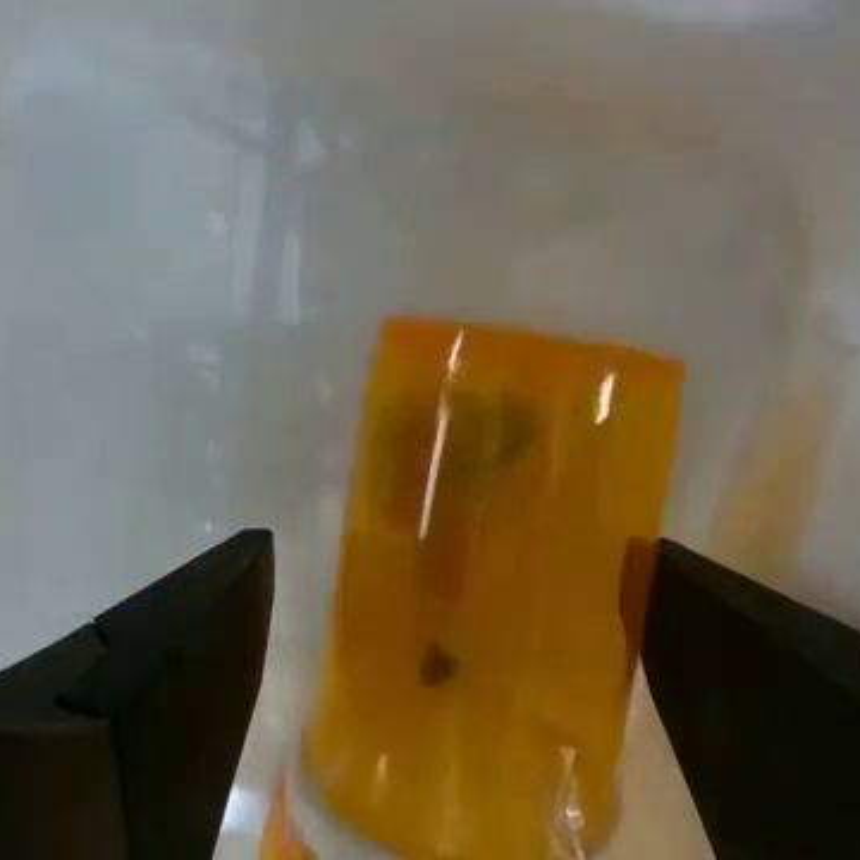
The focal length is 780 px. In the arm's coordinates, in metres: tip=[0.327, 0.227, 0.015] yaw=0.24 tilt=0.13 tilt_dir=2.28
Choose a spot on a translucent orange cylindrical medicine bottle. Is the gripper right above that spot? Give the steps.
Translucent orange cylindrical medicine bottle: at (486, 596)
Going straight down, the gripper lands at: (456, 572)
Error right in the picture ~ 0.003 m
Error up in the picture ~ 0.000 m
Picture right, in the arm's axes = (cos(yaw), sin(yaw)) = (cos(0.24), sin(0.24)) = (0.971, 0.238)
Picture up, in the arm's axes = (-sin(yaw), cos(yaw)) = (-0.238, 0.971)
Move = error right * picture right + error up * picture up = 0.003 * (0.971, 0.238) + 0.000 * (-0.238, 0.971) = (0.003, 0.001) m
New position = tip + move = (0.327, 0.227) + (0.003, 0.001) = (0.330, 0.228) m
Length of the move = sqrt(0.003**2 + 0.001**2) = 0.003 m
Lined up (within 0.02 m)? 0.003 < 0.02, so yes
